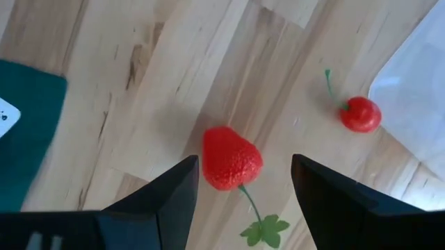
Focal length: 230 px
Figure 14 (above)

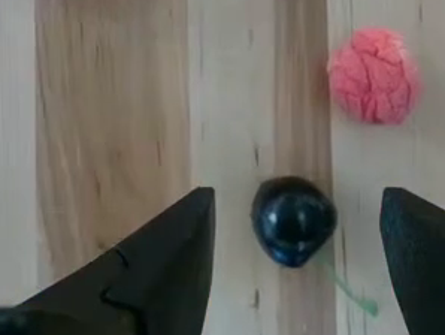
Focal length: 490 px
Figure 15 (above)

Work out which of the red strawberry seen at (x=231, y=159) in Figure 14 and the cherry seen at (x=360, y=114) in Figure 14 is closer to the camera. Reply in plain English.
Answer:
Pretty sure it's the red strawberry.
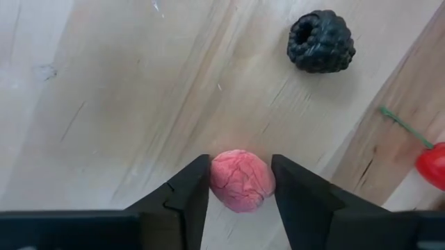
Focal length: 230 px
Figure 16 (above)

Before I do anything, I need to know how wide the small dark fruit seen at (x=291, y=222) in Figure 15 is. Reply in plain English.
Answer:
I'd estimate 0.025 metres.
